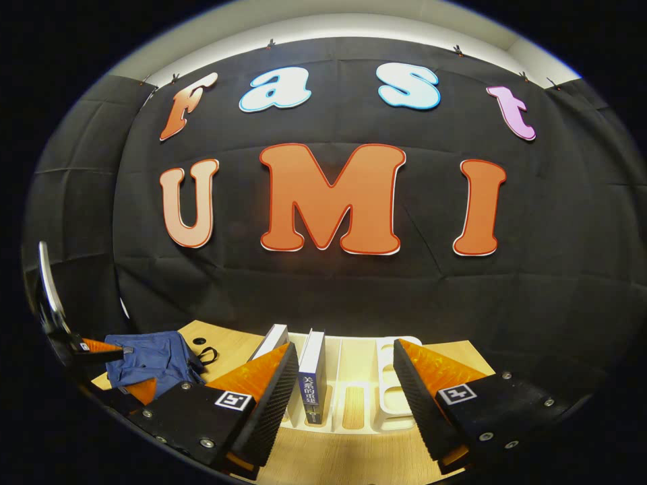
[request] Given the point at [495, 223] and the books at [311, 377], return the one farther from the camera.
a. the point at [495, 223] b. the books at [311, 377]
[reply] a
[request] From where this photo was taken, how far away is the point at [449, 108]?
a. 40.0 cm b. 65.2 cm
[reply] a
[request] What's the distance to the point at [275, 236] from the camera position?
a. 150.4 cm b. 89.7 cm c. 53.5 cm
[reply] c
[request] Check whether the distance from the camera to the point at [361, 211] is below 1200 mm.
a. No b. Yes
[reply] b
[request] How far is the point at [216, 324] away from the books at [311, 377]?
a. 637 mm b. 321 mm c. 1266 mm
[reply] a
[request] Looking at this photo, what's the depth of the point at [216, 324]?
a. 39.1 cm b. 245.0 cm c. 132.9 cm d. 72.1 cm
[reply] d
